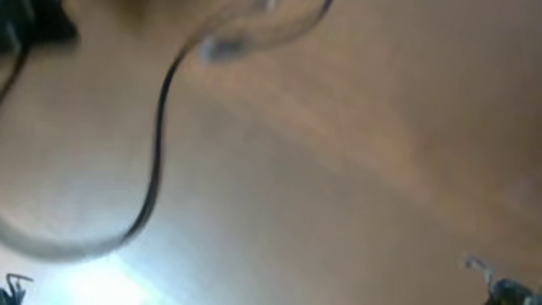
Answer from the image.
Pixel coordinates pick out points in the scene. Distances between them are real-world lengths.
How long would a straight line from the spot at <525, 187> to the spot at <134, 123> be? No need to be exact.
Answer:
32 cm
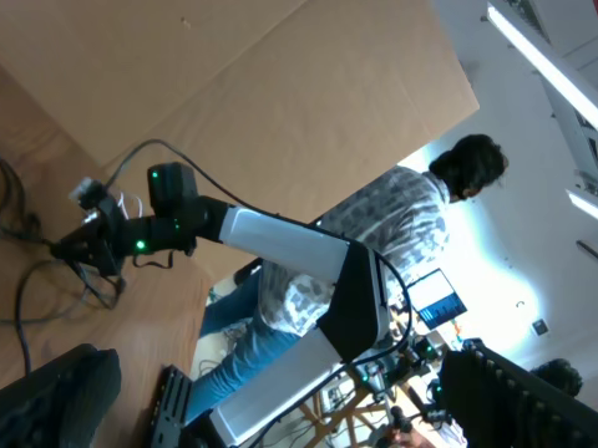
How long would a straight line from the spot at <52, 232> to the spot at <249, 390> be? No need to be exact.
Answer:
45 cm
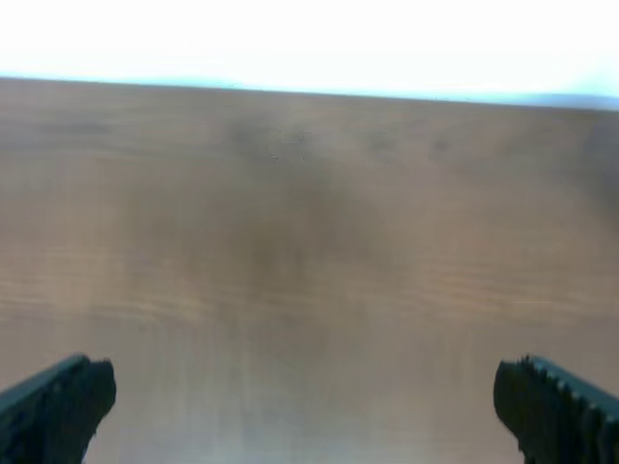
How long would a straight line from the spot at <561, 186> to the spot at <261, 416> be? No need to be exact.
Answer:
52 cm
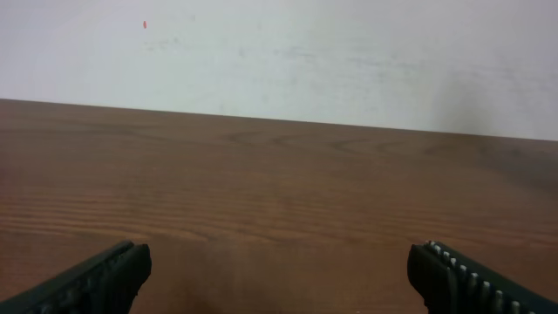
How long would a straight line from the spot at <61, 267> to the spot at <434, 294> be? No need to be exact.
Answer:
32 cm
